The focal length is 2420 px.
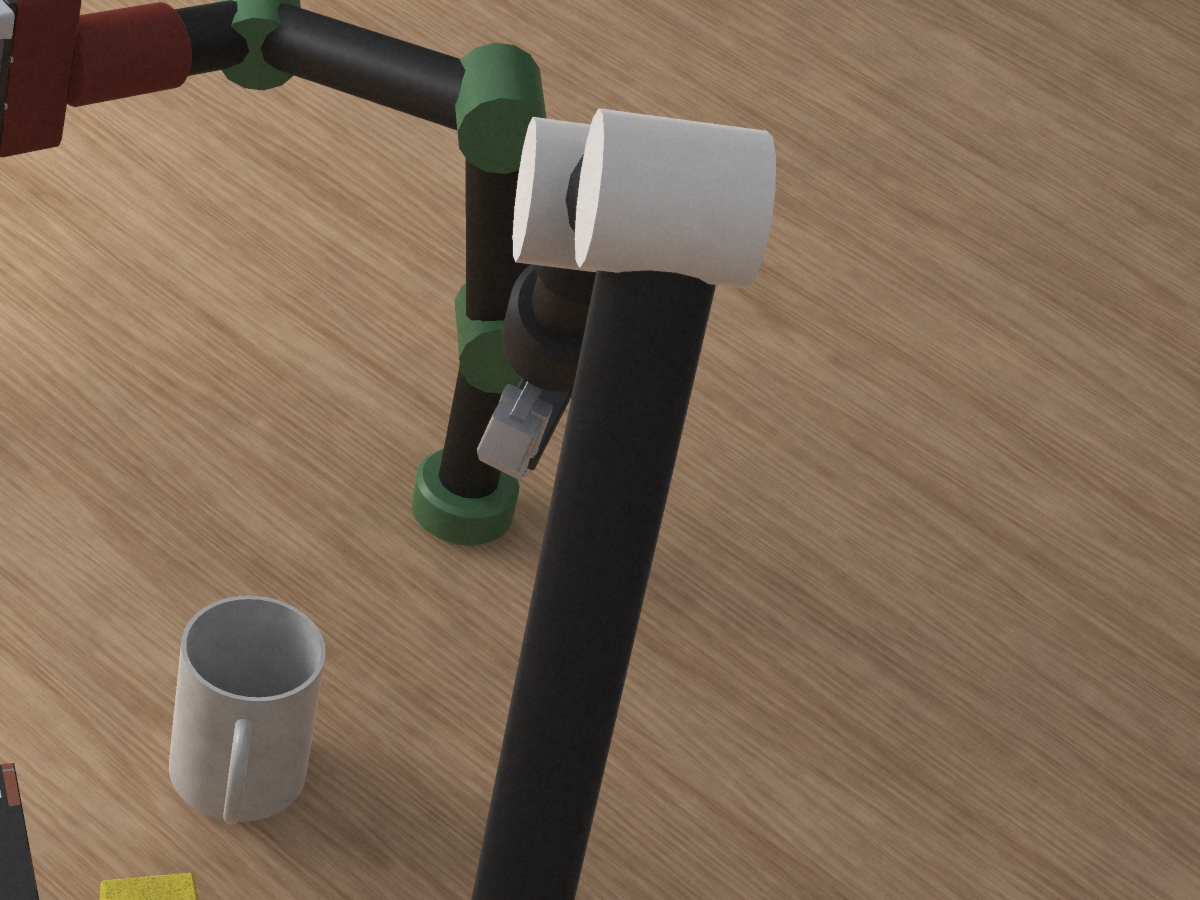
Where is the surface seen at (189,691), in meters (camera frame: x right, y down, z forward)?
(-0.247, 0.145, 1.455)

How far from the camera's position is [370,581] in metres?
1.69

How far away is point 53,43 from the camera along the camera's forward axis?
149.8cm

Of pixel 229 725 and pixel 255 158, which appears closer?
pixel 229 725

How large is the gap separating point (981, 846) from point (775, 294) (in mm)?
581

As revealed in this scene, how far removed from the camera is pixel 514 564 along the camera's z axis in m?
1.73

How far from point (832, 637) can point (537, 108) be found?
1.536ft

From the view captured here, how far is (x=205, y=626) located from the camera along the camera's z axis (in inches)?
58.78

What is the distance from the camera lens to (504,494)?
1.73m

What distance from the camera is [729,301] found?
2004 mm

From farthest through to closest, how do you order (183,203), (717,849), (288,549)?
(183,203), (288,549), (717,849)

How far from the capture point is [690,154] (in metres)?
1.02

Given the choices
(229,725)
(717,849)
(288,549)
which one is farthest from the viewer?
(288,549)

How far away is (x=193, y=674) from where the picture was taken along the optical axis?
4.734 feet

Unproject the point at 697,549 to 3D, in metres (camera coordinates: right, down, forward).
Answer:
(0.071, 0.073, 1.773)

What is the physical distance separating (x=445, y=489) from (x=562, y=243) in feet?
1.99

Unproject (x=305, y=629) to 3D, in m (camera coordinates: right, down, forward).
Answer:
(-0.182, 0.111, 1.497)

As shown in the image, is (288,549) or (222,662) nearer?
(222,662)

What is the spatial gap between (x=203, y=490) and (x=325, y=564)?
0.11m

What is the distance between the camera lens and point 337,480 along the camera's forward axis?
1.76m

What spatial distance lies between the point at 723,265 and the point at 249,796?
23.85 inches

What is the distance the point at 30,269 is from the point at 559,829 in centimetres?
84.4
